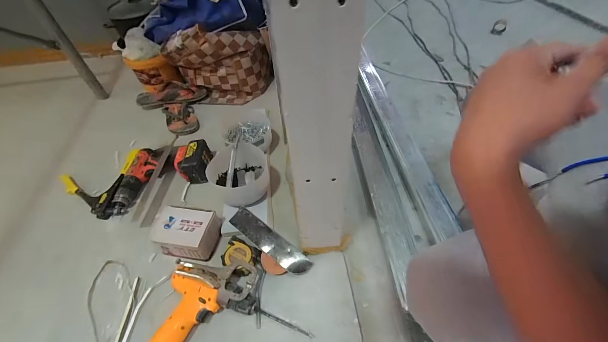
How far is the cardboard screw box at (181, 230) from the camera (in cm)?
63.0
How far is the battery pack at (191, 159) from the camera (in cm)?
78.6
